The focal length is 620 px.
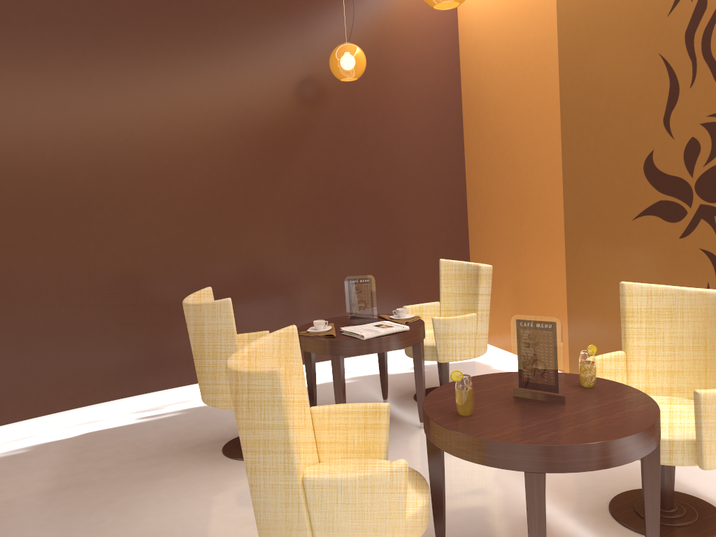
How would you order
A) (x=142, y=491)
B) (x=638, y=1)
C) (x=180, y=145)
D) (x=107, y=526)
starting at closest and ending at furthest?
(x=107, y=526)
(x=142, y=491)
(x=638, y=1)
(x=180, y=145)

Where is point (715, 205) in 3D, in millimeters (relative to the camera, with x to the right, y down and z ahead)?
(1923, -336, 3334)

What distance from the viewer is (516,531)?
9.01 feet

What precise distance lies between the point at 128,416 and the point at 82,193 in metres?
1.73

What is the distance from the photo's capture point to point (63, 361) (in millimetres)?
4649

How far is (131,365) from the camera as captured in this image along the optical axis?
16.2 feet

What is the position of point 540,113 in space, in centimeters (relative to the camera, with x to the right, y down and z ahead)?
(140, -119, 475)

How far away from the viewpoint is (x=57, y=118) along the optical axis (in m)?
4.56

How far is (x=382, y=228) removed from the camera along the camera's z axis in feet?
18.9

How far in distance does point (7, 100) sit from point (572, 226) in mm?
4128

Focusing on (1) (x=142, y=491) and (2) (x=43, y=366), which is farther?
(2) (x=43, y=366)

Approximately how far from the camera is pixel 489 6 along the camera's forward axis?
209 inches

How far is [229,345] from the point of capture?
11.6 feet

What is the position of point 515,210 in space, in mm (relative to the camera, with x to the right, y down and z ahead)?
(1326, -485, 5214)

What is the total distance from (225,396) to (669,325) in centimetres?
241

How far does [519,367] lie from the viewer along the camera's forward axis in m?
2.46

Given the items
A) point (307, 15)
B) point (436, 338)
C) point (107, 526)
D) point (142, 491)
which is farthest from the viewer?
point (307, 15)

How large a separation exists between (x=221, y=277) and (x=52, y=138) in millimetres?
1649

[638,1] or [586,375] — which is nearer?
[586,375]

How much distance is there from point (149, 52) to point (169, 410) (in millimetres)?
2813

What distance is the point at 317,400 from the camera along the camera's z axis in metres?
4.84

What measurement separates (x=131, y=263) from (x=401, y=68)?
2949 mm

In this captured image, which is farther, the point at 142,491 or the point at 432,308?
the point at 432,308
